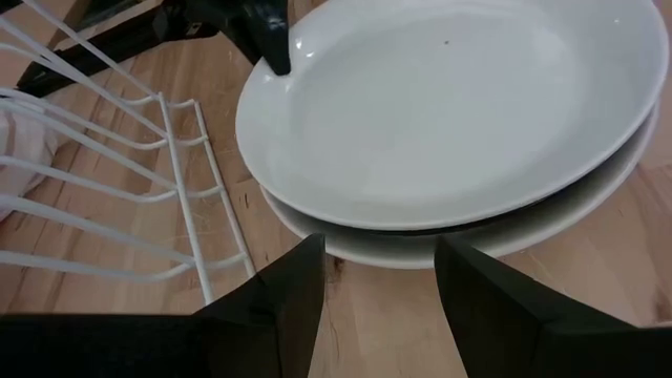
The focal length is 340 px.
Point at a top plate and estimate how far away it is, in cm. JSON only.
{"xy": [452, 105], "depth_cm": 21.0}
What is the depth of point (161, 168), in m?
0.33
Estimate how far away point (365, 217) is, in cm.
15.9
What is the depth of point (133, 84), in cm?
44.3
